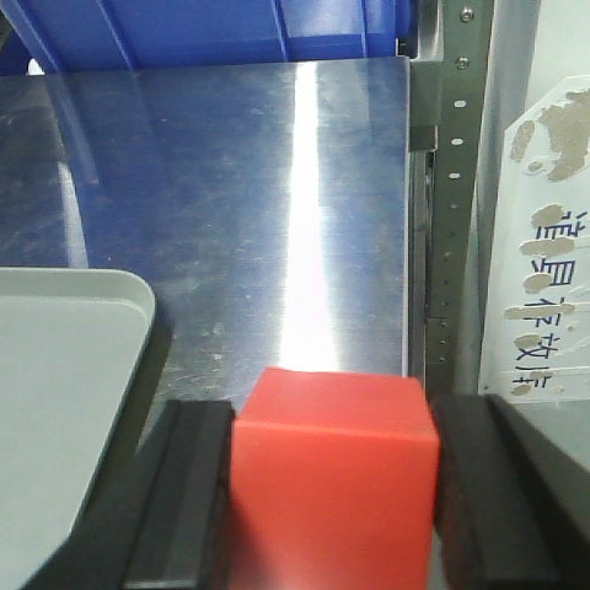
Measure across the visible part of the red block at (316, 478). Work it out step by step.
Actual span ≈ 3.3 cm
Opposite edges: (231, 478), (436, 480)
Apparent span = √((436 − 231)² + (480 − 478)²) = 205 px
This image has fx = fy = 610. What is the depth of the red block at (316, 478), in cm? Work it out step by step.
Distance from the camera = focal length × actual span / apparent span = 610 × 3.3 / 205 = 9.8 cm
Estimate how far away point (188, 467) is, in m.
0.093
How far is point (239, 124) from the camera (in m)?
0.453
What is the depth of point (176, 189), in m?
0.409
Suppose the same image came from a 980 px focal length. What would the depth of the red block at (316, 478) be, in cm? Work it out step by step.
Distance from the camera = focal length × actual span / apparent span = 980 × 3.3 / 205 = 15.8 cm
